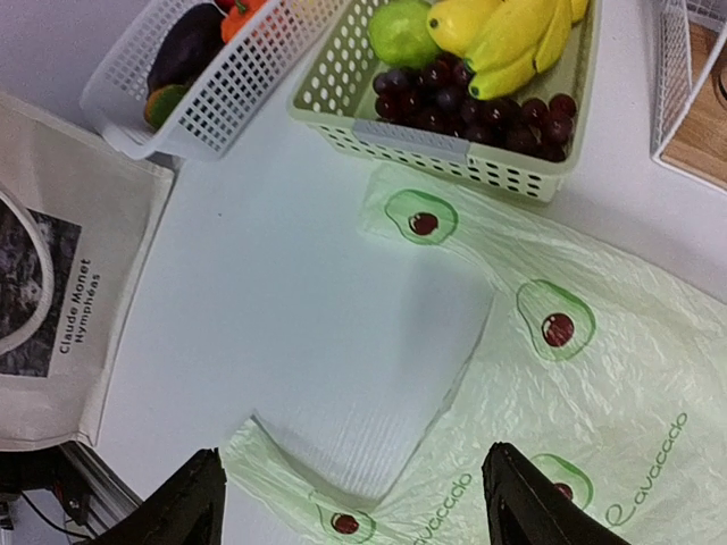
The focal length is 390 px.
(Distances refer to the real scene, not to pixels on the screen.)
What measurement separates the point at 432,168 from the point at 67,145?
34.4 centimetres

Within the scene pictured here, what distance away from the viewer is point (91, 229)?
341mm

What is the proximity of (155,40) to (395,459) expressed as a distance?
56.9 centimetres

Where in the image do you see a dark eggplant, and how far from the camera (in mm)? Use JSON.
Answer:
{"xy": [189, 45], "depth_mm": 395}

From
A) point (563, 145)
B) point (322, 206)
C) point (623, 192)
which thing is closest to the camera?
point (563, 145)

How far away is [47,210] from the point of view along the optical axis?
0.293 m

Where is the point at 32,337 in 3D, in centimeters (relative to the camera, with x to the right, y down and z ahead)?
(-32.3, 6.5, 29.5)

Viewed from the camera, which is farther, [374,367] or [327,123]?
[374,367]

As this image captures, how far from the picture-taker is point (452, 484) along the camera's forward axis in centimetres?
24.2

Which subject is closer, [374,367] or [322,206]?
[374,367]

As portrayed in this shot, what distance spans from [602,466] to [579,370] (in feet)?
0.242

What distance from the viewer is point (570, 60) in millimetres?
280

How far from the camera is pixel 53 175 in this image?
0.292m

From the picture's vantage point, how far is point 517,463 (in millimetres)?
78

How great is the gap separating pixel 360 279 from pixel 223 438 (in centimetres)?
19.3

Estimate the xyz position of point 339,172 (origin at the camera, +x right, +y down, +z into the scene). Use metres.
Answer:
(-0.015, -0.090, 0.340)

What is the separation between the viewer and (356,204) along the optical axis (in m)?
0.326

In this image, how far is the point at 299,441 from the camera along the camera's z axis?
0.296 m
